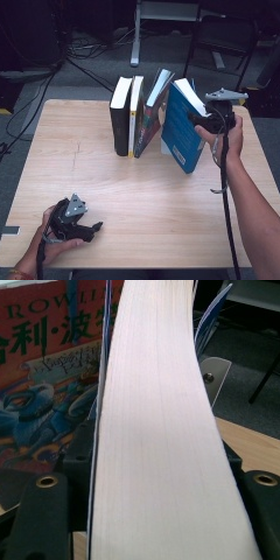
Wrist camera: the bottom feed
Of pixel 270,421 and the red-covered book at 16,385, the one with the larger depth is pixel 270,421.
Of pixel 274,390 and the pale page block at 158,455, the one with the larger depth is pixel 274,390.
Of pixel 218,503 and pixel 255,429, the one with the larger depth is pixel 255,429.
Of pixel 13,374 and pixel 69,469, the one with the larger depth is pixel 13,374.
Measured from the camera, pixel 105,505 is 62 mm away.
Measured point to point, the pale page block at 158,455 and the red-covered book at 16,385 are 141 mm apart.
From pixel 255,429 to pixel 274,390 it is 370 mm.
